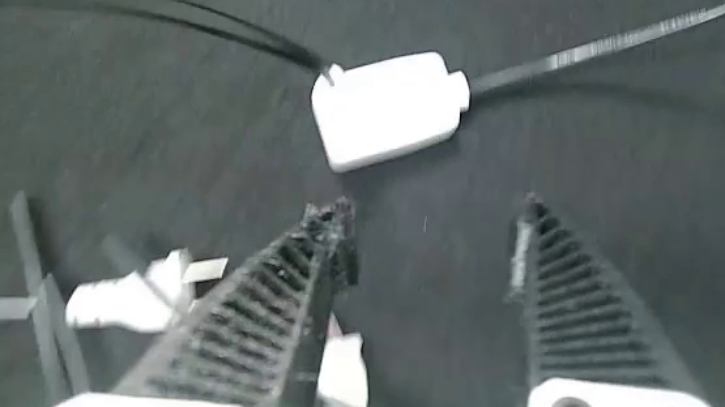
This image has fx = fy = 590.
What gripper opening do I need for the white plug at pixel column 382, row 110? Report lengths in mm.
34
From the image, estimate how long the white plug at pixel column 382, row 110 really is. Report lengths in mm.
57
